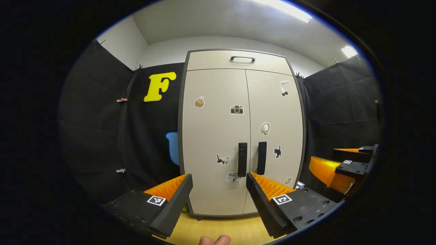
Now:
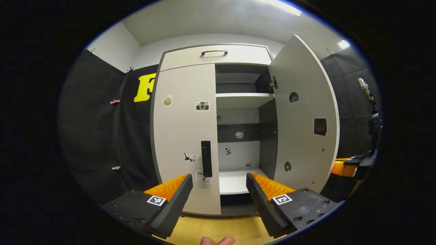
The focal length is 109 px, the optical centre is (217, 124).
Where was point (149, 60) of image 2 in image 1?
[157, 60]
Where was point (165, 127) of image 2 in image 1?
[196, 129]
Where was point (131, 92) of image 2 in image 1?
[140, 91]
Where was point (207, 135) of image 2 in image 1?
[242, 138]
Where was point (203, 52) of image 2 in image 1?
[232, 57]
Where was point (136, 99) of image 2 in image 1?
[147, 99]
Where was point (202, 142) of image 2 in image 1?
[239, 144]
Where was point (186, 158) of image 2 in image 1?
[219, 160]
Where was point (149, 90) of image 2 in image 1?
[161, 89]
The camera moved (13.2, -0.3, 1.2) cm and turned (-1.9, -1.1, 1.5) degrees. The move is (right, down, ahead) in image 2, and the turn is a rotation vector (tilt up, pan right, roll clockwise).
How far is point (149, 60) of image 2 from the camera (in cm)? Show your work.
Match in image 1: (157, 60)
Lens distortion: too large to triangulate
Depth ≈ 85.6 cm
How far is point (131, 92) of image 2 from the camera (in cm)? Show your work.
Match in image 1: (140, 91)
Lens distortion: too large to triangulate
Depth ≈ 77.4 cm
